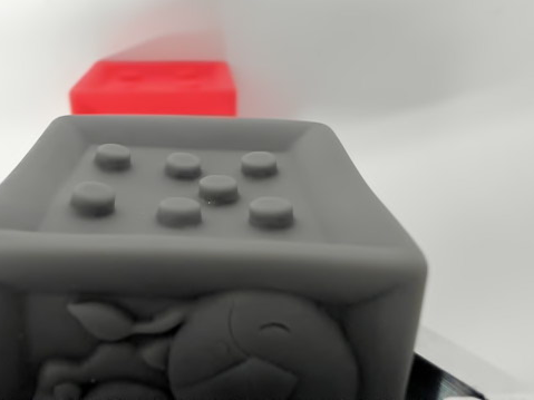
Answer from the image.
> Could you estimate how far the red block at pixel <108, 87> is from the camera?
192 millimetres
